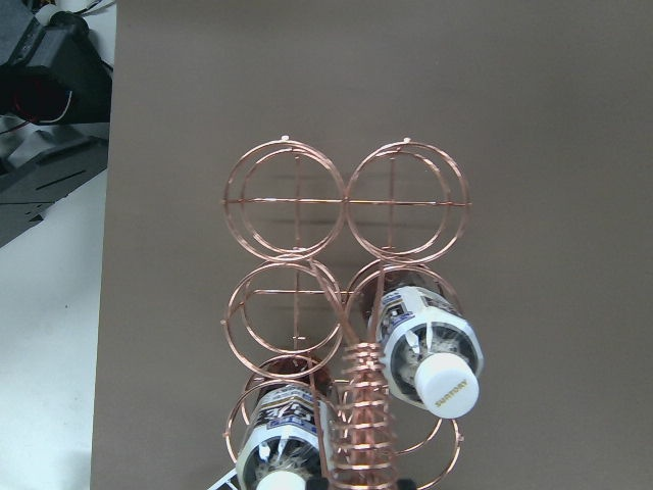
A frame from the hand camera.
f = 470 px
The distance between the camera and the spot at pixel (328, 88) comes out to 47.2 cm.
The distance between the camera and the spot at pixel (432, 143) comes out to 48.0 cm.
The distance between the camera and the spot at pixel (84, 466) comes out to 59.4 cm.
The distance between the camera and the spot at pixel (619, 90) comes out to 47.5 cm.
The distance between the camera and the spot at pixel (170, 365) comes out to 50.1 cm.
